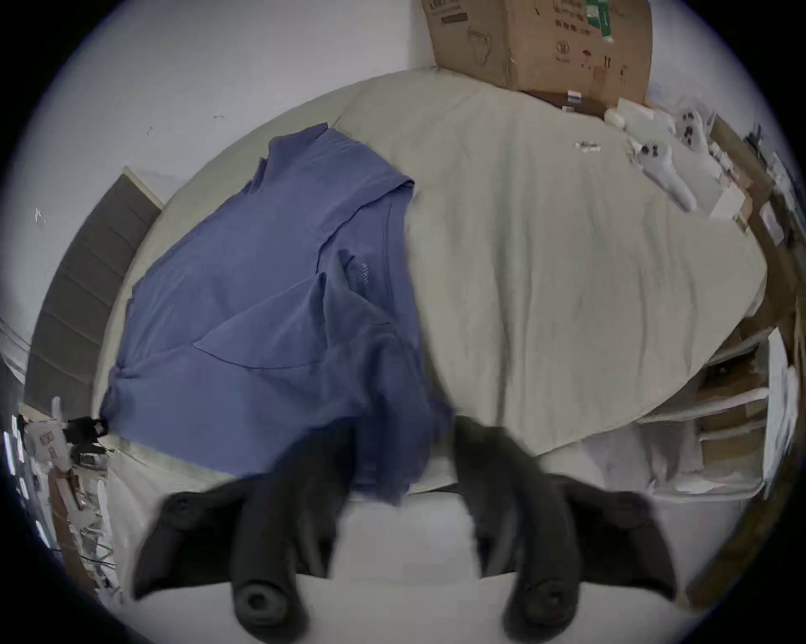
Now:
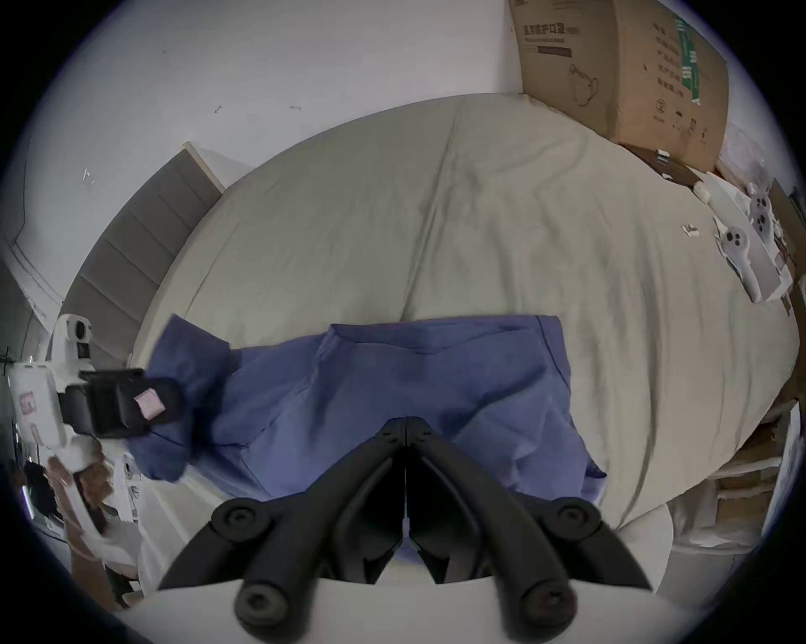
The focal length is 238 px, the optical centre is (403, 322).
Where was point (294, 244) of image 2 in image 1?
[203, 237]
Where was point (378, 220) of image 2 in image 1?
[260, 199]
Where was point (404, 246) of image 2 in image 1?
[273, 213]
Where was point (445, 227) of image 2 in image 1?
[306, 188]
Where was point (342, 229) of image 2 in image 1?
[235, 214]
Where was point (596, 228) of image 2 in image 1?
[454, 151]
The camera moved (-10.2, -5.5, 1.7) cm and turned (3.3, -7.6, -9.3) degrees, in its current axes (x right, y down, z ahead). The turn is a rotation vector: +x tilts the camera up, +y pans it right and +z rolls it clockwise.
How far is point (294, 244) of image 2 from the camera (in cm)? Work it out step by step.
In image 1: (203, 237)
Lens distortion: too large to triangulate
Depth by eye ≈ 32.0 cm
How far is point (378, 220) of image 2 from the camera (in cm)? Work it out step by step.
In image 1: (260, 199)
Lens distortion: too large to triangulate
Depth by eye ≈ 28.5 cm
